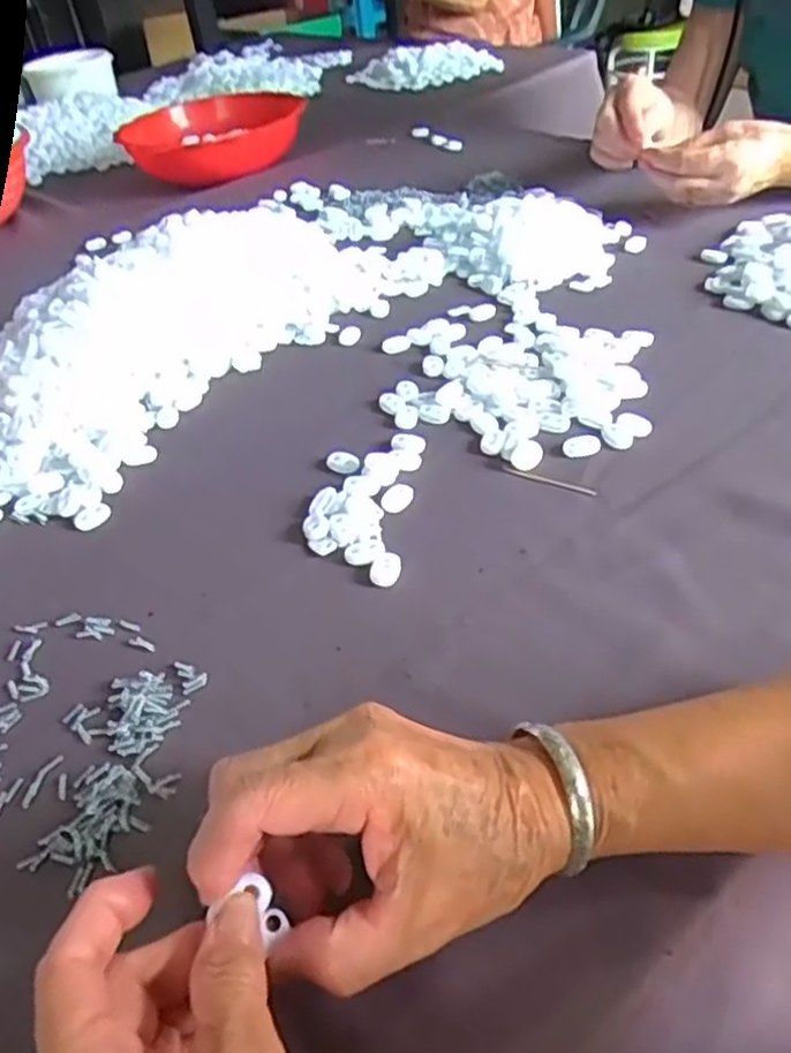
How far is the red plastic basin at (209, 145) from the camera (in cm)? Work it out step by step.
Edge pixels: (119, 146), (305, 100)
Real size ~ 25.2 cm
Size in the image = sqrt((305 - 119)**2 + (146 - 100)**2) = 192 px
Focal length ~ 830 px
Depth = focal length * real size / size in the image = 830 * 25.2 / 192 = 108.9 cm
